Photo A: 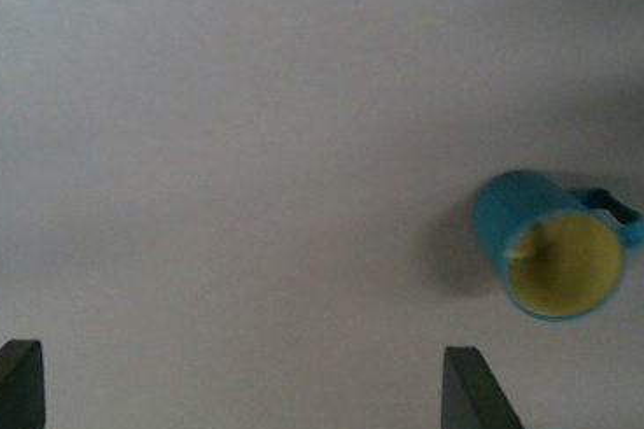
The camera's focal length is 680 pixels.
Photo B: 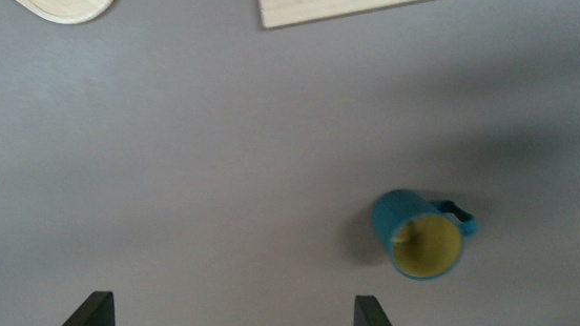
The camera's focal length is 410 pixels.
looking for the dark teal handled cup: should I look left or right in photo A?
right
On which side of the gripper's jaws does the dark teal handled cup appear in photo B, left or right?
right
